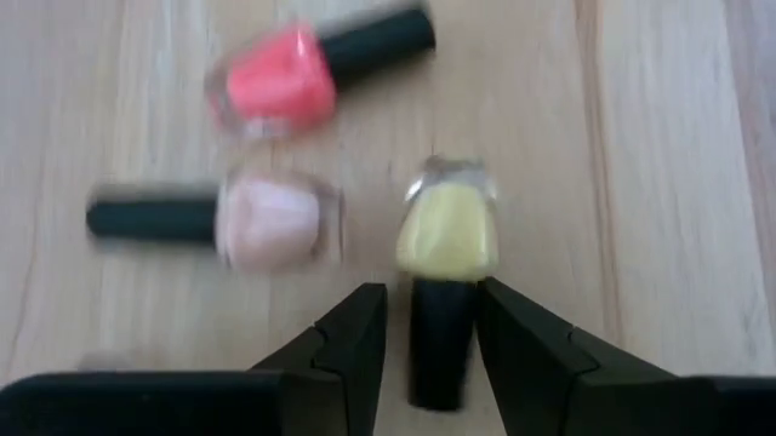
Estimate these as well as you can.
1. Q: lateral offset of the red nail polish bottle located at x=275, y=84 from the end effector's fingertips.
3.7 cm left
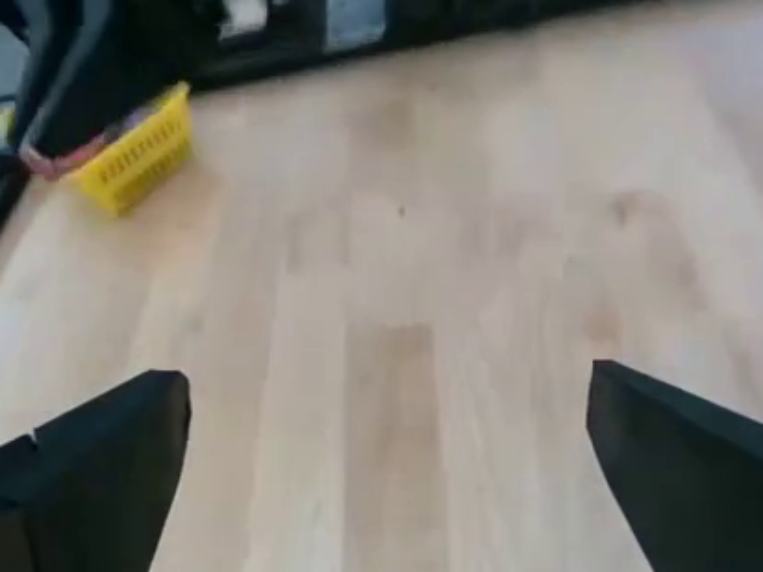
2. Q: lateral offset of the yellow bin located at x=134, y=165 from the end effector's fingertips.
16.1 cm left
